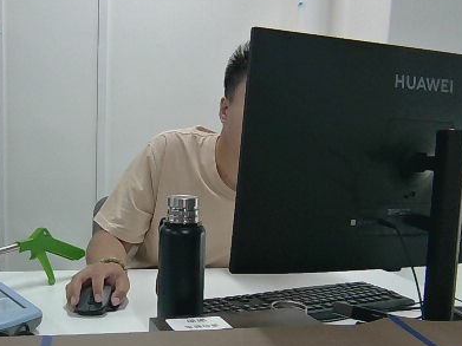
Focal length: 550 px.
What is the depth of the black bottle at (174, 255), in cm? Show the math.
Actual size: about 6.5 cm
Edge pixels: (158, 255), (203, 257)
Size in pixels = sqrt((203 - 158)^2 + (257 - 255)^2) = 45 px
Depth = focal length * actual size / size in pixels = 550 * 6.5 / 45 = 79.4 cm
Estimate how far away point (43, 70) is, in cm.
222.6
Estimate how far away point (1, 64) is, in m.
2.194
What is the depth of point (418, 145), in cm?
77.8
